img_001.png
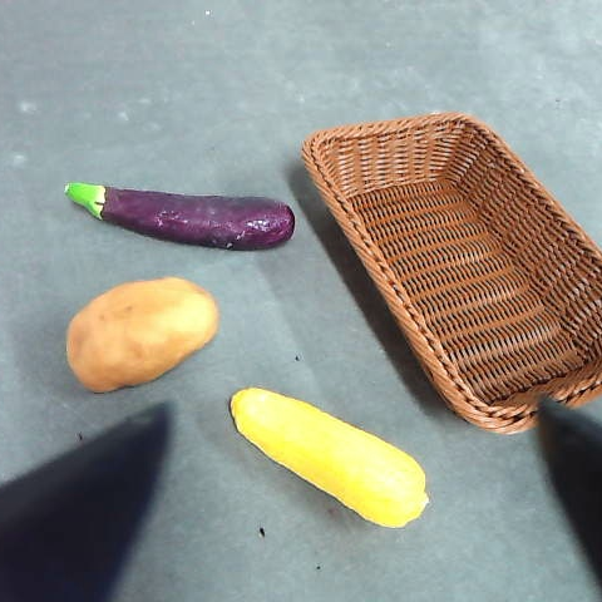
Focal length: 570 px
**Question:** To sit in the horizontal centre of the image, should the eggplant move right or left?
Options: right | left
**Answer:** right

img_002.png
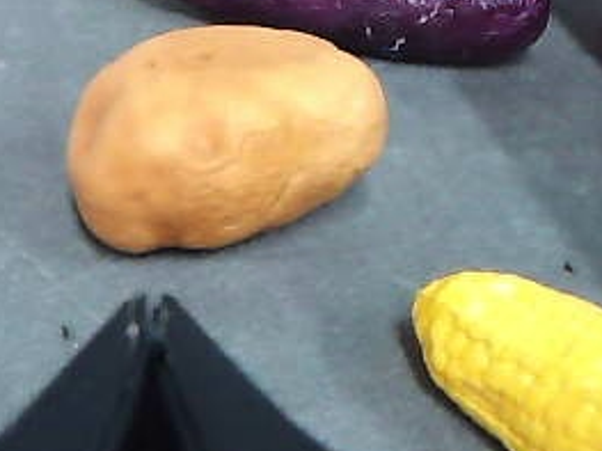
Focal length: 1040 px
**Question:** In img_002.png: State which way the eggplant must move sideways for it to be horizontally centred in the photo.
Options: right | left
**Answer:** left

